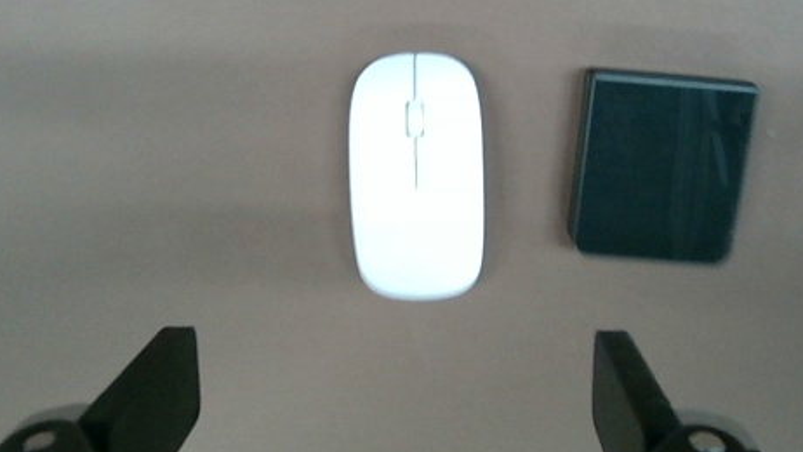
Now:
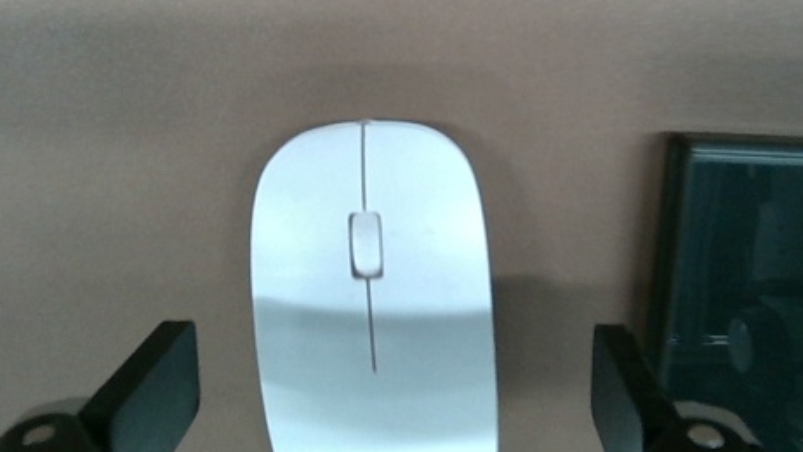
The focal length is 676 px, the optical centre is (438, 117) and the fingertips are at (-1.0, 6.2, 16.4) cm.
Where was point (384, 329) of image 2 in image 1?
[423, 166]
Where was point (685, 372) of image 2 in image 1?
[587, 209]
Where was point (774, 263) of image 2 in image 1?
[641, 141]
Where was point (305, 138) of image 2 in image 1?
[381, 61]
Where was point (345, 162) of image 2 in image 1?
[404, 74]
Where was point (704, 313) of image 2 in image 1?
[600, 170]
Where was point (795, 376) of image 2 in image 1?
[650, 209]
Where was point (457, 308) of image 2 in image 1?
[464, 157]
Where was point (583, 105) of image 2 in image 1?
[538, 49]
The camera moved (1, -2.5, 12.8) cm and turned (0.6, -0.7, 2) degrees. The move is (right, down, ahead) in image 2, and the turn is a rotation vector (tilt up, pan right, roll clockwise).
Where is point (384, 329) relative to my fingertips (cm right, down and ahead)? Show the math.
In image 1: (423, 166)
Lens distortion: small
With the camera's turn undone = (423, 166) rotated by (-0.6, 0.7, -2) degrees = (433, 173)
Parallax in y = 173 − 329 = -156 px
Pixels from centre = 173 − 117 = 56 px
Depth = (focal length × move down − pixels from centre × move ahead) ÷ parallax = (676 × (-2.5) − 56 × 12.8) ÷ (-156) = (-1690 − 716.8) ÷ (-156) = -2406.8 ÷ (-156) = 15.4 cm
Right of the camera = (x − centre x) × depth ÷ focal length = (384 − 438) × 15.4 ÷ 676 = -1.2 cm
Down from the camera = (y − centre y) × depth ÷ focal length = (329 − 117) × 15.4 ÷ 676 = 4.8 cm
From the fingertips = (right, down, depth) − fingertips = (-1.2, 4.8, 15.4) − (-1.0, 6.2, 16.4) = (-0.2, -1.4, -1.0) cm
If I closed now, would that point be between the fingertips? maybe
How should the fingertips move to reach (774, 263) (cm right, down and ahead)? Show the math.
In image 1: (641, 141)
Lens distortion: small
With the camera's turn undone = (641, 141) rotated by (-0.6, 0.7, -2) degrees = (651, 141)
Parallax in x = 651 − 774 = -123 px
Pixels from centre = 651 − 438 = 213 px
Depth = (focal length × move right − pixels from centre × move ahead) ÷ parallax = (676 × 1 − 213 × 12.8) ÷ (-123) = (676 − 2726.4) ÷ (-123) = -2050.4 ÷ (-123) = 16.7 cm
Right of the camera = (x − centre x) × depth ÷ focal length = (774 − 438) × 16.7 ÷ 676 = 8.3 cm
Down from the camera = (y − centre y) × depth ÷ focal length = (263 − 117) × 16.7 ÷ 676 = 3.6 cm
From the fingertips = (right, down, depth) − fingertips = (8.3, 3.6, 16.7) − (-1.0, 6.2, 16.4) = (9.3, -2.6, 0.3) cm
If I closed now, would that point be between the fingertips? no
